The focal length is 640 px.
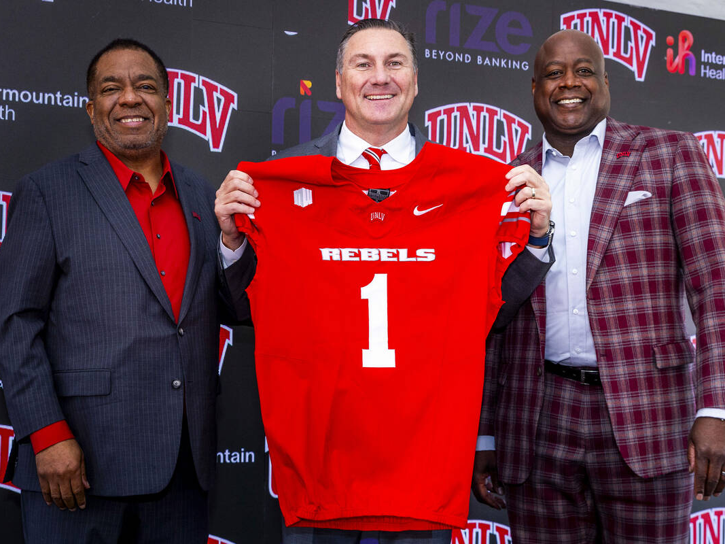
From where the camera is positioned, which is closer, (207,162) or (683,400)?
(683,400)

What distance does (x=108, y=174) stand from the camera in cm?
182

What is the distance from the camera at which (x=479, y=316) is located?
1589mm

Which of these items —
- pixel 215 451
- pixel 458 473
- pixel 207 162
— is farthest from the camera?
pixel 207 162

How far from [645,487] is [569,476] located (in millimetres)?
203

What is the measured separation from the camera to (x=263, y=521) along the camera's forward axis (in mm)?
2888

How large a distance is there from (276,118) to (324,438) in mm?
1822

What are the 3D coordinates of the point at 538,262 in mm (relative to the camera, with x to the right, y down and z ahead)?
(455, -24, 1649)

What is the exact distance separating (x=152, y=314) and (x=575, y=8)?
9.23 ft

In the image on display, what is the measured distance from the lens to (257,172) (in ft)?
5.36

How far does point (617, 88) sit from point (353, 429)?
276 cm

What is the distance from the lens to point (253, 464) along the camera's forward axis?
2.89 m

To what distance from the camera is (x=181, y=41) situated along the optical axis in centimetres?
286

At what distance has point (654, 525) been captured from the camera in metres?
1.74

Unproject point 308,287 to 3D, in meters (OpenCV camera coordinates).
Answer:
(-0.13, 0.04, 1.59)

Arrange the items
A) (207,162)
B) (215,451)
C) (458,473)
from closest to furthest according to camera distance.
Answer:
1. (458,473)
2. (215,451)
3. (207,162)

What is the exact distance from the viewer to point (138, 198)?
1.87 meters

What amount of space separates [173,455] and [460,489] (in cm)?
76

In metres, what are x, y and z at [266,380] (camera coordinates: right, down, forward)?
(-0.24, 0.27, 1.59)

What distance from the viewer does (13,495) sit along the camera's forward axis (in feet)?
8.67

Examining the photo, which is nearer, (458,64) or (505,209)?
(505,209)

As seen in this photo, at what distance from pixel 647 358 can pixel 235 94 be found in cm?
206

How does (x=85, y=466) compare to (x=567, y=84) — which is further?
(x=567, y=84)
